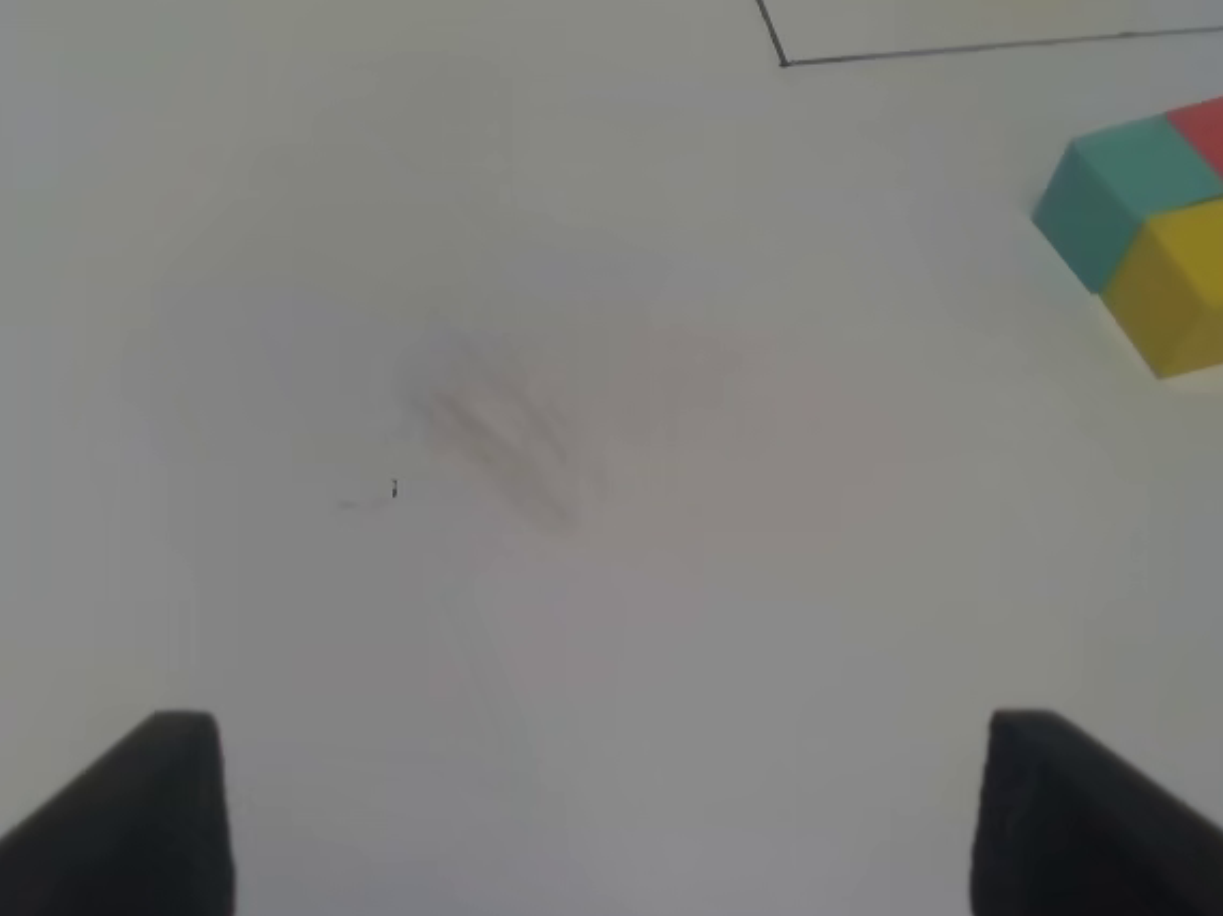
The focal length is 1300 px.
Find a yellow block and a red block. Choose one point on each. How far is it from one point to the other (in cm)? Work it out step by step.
Yellow block: pixel (1179, 294), depth ≈ 43.3 cm
Red block: pixel (1217, 127), depth ≈ 46.4 cm
Offset across the image ≈ 6.8 cm
Depth offset = 46.4 - 43.3 = 3.1 cm
Straight-line distance = sqrt(offset across the image^2 + depth offset^2) = sqrt(6.8^2 + 3.1^2) = 7.5 cm
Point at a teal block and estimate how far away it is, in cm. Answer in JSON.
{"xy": [1131, 172], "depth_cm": 45.6}
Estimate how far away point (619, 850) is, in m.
0.348
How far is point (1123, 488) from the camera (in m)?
0.425
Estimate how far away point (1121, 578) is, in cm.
40.6
